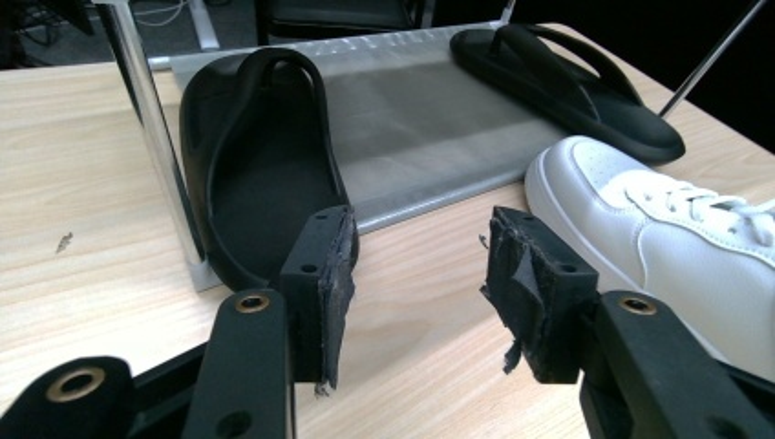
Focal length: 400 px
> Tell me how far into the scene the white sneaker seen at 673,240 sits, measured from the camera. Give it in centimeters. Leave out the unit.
23.6
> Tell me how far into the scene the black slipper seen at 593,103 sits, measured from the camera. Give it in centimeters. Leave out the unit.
37.5
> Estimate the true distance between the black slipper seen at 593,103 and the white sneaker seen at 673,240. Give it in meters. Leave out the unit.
0.187
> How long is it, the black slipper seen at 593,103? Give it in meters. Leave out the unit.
0.276
